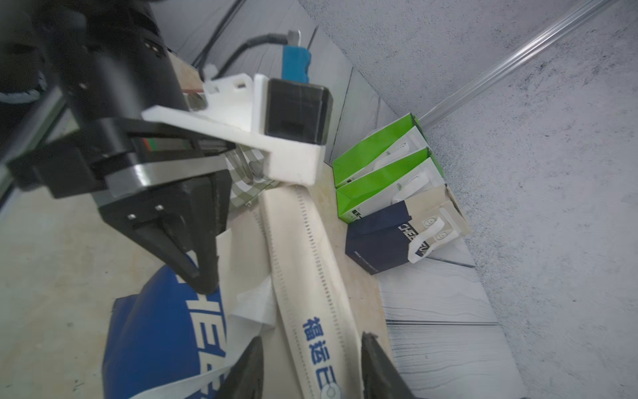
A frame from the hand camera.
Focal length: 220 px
Depth-wise, along the approach, the navy bag near (167, 329) lies in front of the fingers by 0.052 m.
With respect to the gripper tips, the lateral displacement of the navy bag near (167, 329) is 0.114 m to the left.
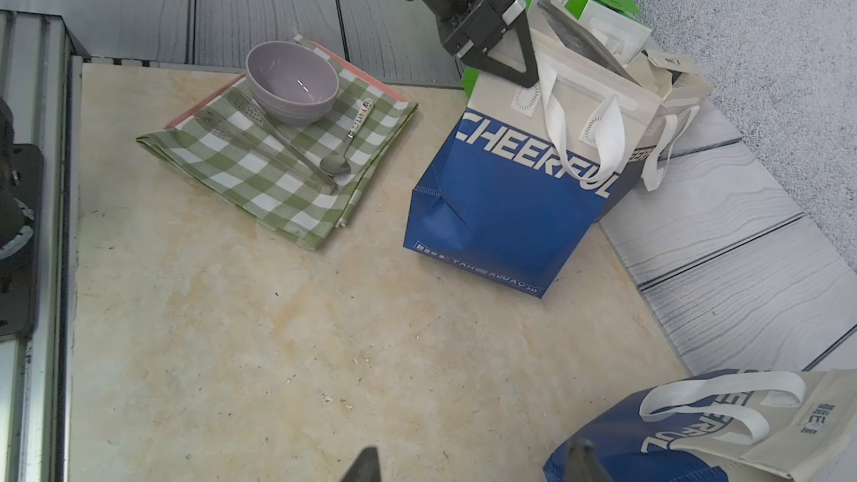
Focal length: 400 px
Depth-wise, along the approach, the green checked cloth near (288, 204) lies in front of the fingers by 0.370 m.
With respect to the gripper tips, the lateral displacement of the green checked cloth is 0.228 m to the left.
